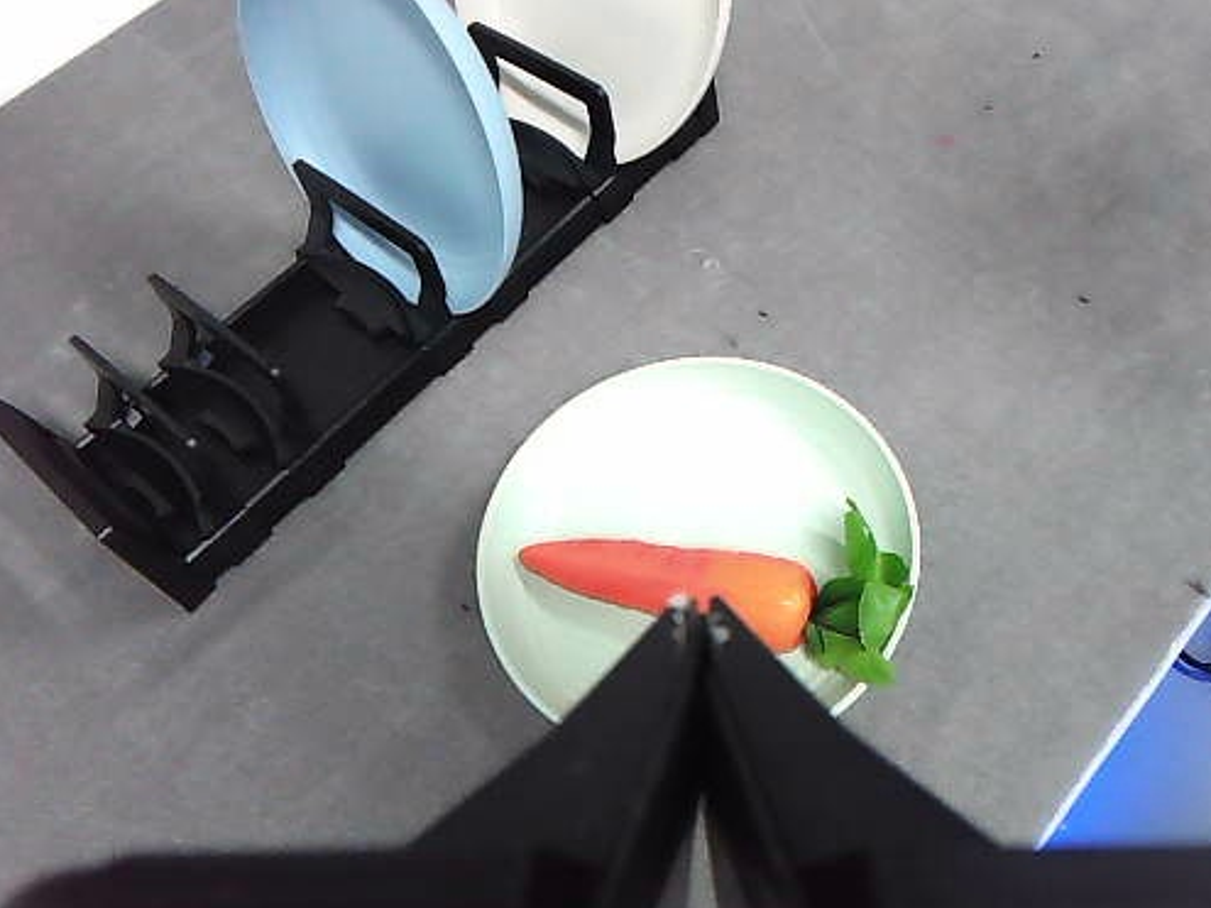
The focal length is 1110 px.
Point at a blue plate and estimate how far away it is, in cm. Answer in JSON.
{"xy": [373, 84], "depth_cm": 56.6}
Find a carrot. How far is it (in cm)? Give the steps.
Pixel: (634, 573)
Edge pixels: (561, 541), (808, 612)
Span in the image = √((808 - 561)² + (612 - 541)²) = 257 px
Physical span ≈ 12.0 cm
Distance = focal length · physical span / span in the image = 1110 · 12.0 / 257 = 51.8 cm
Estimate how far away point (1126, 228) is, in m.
0.602
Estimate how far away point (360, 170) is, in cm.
60.2
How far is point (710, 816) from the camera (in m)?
0.112
